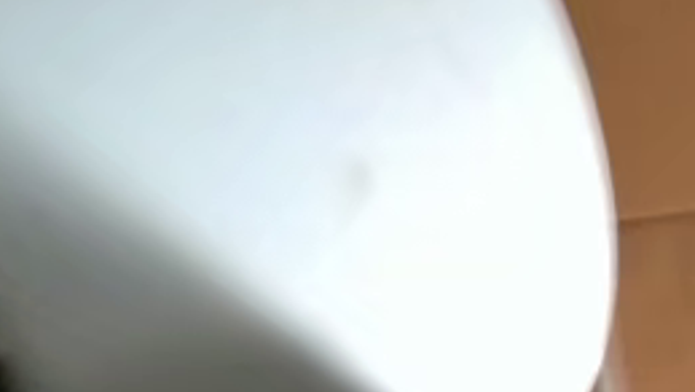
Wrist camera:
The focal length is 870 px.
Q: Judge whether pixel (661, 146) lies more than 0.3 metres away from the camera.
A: yes
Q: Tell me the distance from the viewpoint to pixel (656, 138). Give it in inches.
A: It's roughly 17.5 inches from the lens.
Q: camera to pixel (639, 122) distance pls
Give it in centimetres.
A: Its depth is about 44.5 centimetres.
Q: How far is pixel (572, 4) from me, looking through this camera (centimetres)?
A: The depth is 44.0 centimetres.
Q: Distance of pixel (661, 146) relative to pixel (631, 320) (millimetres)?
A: 100 millimetres or so.
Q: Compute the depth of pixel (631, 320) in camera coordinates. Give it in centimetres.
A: Close to 47.7 centimetres.
